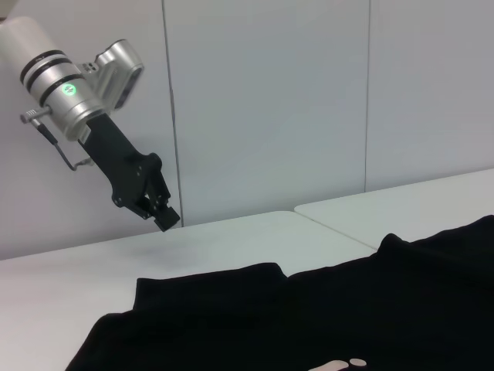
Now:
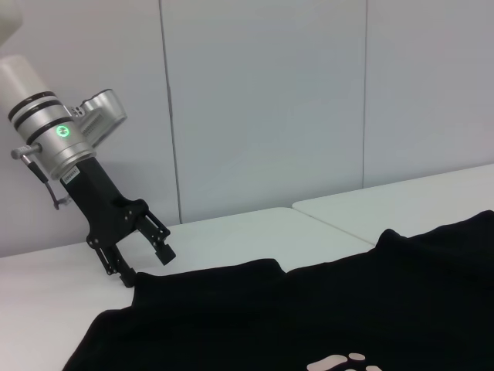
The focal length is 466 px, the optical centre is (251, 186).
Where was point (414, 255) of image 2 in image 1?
[416, 260]
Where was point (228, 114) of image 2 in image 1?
[230, 117]
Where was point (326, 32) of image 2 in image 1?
[328, 36]
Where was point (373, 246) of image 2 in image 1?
[375, 251]
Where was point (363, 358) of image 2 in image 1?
[365, 363]
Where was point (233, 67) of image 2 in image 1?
[236, 71]
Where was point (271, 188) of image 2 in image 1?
[273, 192]
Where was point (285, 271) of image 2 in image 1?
[287, 275]
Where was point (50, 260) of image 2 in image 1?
[52, 262]
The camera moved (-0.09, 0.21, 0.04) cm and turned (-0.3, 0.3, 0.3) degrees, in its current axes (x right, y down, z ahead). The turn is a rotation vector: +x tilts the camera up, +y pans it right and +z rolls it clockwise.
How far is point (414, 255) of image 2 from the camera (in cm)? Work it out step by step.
Match in image 1: (416, 260)
Lens distortion: small
With the camera's turn undone = (416, 260) rotated by (0.3, -0.3, -0.3) degrees = (414, 257)
Disparity in y = 257 - 255 = 2 px, too small to triangulate
Depth: about 59.2 cm
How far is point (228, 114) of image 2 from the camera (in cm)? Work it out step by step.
Match in image 1: (230, 117)
Lens distortion: small
With the camera's turn undone = (230, 117) rotated by (0.3, -0.3, -0.3) degrees = (227, 115)
Disparity in x = 227 - 228 = -1 px, too small to triangulate
Depth: about 81.7 cm
